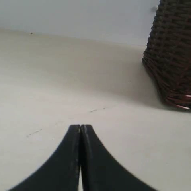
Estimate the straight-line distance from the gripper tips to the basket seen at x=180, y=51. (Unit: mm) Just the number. 338
